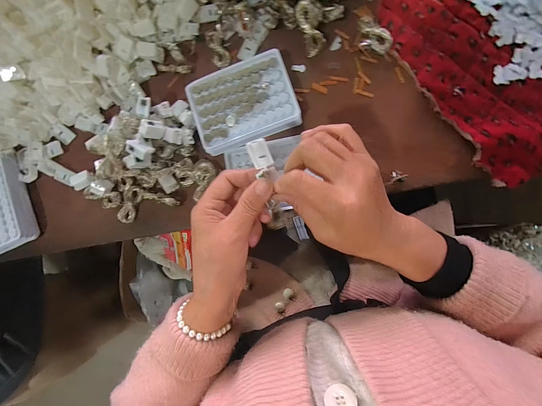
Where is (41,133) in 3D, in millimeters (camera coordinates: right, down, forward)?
(-344, -104, 380)

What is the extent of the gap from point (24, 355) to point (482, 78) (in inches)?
40.93

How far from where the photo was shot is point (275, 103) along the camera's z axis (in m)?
0.324

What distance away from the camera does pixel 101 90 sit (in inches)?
14.54

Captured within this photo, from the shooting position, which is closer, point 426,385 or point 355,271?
point 426,385

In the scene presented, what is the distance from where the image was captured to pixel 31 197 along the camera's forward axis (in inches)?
15.17

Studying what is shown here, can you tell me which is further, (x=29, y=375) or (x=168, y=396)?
(x=29, y=375)

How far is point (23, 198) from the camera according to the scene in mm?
378

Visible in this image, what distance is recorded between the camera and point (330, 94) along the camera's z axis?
33.9 centimetres

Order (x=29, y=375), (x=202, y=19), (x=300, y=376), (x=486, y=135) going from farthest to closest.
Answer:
(x=29, y=375) → (x=202, y=19) → (x=486, y=135) → (x=300, y=376)

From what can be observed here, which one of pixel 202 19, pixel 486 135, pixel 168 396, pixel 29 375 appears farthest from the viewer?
pixel 29 375

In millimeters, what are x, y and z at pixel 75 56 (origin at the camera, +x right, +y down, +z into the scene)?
(-254, -190, 330)

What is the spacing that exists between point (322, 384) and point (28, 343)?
0.783 metres

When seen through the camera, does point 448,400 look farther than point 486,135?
No

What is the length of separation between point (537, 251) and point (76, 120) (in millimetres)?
1173

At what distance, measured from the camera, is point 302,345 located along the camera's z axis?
9.15 inches

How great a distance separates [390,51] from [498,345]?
337 millimetres

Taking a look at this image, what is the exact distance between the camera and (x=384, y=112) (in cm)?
32.5

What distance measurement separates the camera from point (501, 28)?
0.309m

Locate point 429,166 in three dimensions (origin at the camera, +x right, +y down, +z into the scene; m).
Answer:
(0.200, -0.046, 0.319)

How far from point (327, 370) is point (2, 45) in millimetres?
557

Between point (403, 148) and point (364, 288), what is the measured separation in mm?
191

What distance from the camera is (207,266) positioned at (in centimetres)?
23.0
